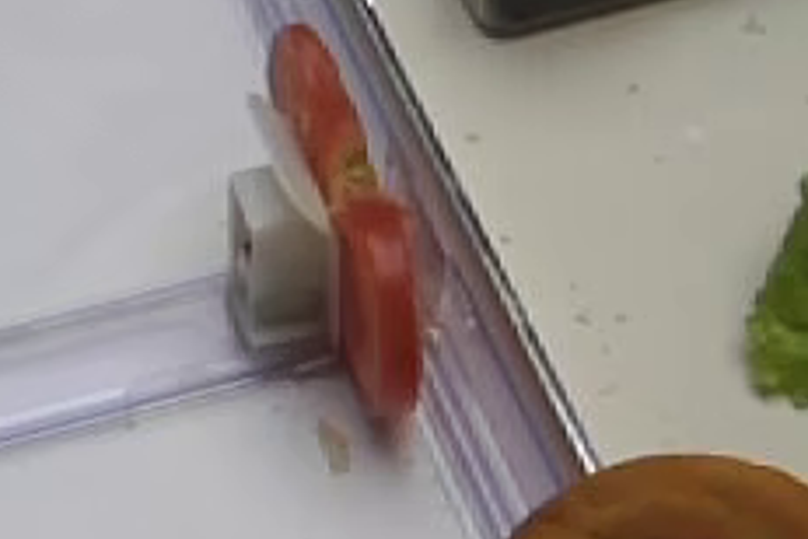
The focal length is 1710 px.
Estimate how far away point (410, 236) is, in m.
0.354
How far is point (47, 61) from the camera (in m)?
0.472
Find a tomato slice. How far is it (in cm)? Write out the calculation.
Pixel: (379, 327)
Endpoints: (374, 194), (382, 421)
Size in the image = √((382 − 374)² + (421 − 194)²) = 227 px
True size ≈ 4.8 cm
Distance = focal length × true size / size in the image = 1710 × 4.8 / 227 = 36.2 cm
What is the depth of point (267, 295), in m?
0.391
